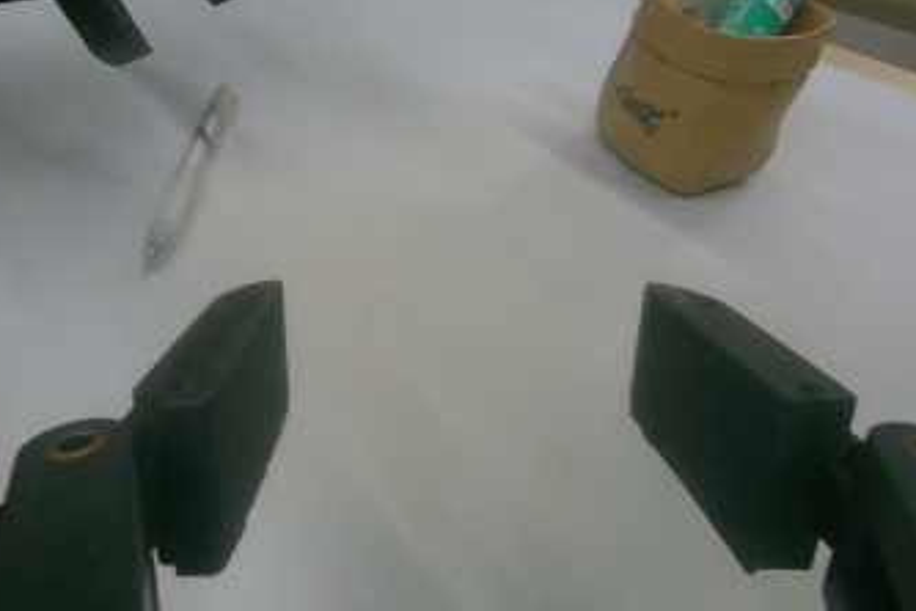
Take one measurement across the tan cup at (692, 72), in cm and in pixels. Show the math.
Real size ≈ 7.6 cm
Edges: (626, 39), (783, 118)
Apparent size = √((783 - 626)² + (118 - 39)²) = 176 px
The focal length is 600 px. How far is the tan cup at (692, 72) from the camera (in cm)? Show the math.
Distance = focal length · real size / apparent size = 600 · 7.6 / 176 = 25.9 cm
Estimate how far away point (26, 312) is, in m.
0.220
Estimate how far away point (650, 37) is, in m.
0.259
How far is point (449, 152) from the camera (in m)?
0.306
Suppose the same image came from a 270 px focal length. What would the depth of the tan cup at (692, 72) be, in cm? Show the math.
Distance = focal length · real size / apparent size = 270 · 7.6 / 176 = 11.7 cm
